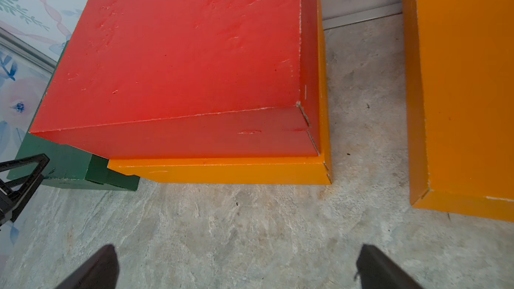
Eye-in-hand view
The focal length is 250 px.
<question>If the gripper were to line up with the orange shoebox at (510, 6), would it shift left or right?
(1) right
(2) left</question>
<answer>1</answer>
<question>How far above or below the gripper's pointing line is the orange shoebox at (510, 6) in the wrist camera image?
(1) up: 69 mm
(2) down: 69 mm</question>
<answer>1</answer>
